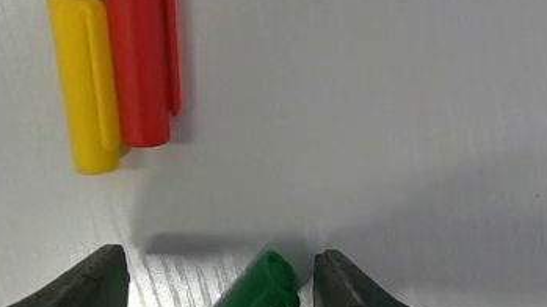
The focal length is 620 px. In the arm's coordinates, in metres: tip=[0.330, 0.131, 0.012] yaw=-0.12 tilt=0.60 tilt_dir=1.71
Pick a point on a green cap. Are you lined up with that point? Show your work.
Green cap: at (257, 304)
Spot straight below the gripper: (234, 249)
Offset right in the image ≈ 0.007 m
Offset up in the image ≈ -0.009 m
Image right, in the arm's axes = (cos(yaw), sin(yaw)) = (cos(-0.12), sin(-0.12)) = (0.993, -0.120)
Image up, in the arm's axes = (-sin(yaw), cos(yaw)) = (0.120, 0.993)
Move = offset right × image right + offset up × image up = 0.007 × (0.993, -0.120) + (-0.009) × (0.120, 0.993) = (0.006, -0.010) m
Target = tip + move = (0.330, 0.131) + (0.006, -0.010) = (0.336, 0.121) m
Length of the move = √(0.006² + (-0.010)²) = 0.012 m
Lined up (within 0.02 m)? 0.012 < 0.02, so yes
